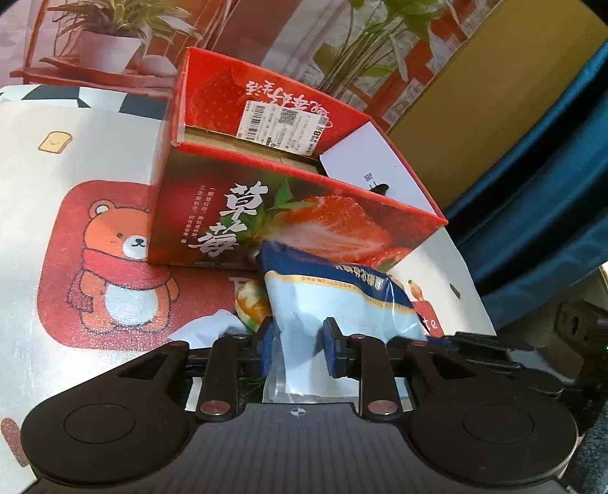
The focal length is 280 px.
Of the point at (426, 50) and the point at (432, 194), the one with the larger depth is the point at (432, 194).
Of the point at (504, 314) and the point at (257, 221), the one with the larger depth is the point at (504, 314).
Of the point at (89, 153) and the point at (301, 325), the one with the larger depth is the point at (89, 153).
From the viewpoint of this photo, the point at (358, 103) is 618 millimeters away.
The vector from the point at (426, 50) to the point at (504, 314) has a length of 644 millimeters.
